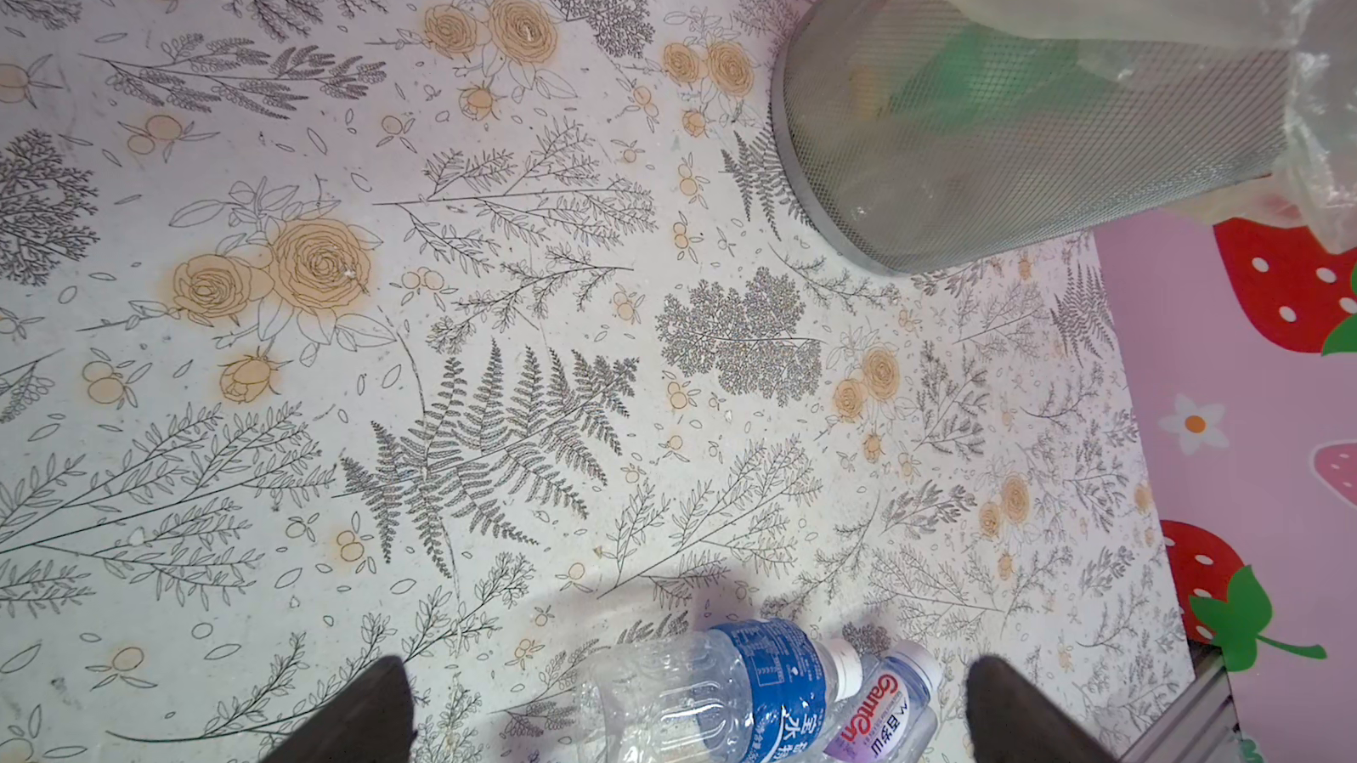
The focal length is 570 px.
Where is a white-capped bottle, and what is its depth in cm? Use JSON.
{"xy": [698, 705], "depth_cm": 26.6}
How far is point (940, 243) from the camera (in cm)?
37.6
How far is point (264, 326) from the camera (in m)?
0.253
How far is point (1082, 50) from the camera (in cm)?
24.2
